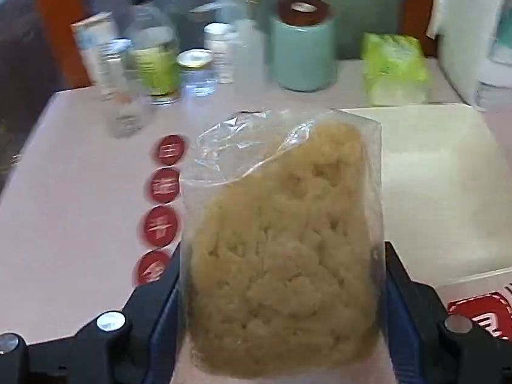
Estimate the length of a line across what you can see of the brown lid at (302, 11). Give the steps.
True size ≈ 8.3 cm
Endpoints: (277, 11), (330, 11)
Size in the image = 330 − 277 = 53 px
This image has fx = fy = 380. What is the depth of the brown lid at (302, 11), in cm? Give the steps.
Depth = focal length × true size ÷ size in the image = 380 × 8.3 ÷ 53 = 59.5 cm
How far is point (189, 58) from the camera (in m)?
0.601
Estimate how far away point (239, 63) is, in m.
0.583
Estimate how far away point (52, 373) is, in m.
0.058
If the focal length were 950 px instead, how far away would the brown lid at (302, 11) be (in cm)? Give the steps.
Depth = focal length × true size ÷ size in the image = 950 × 8.3 ÷ 53 = 148.8 cm
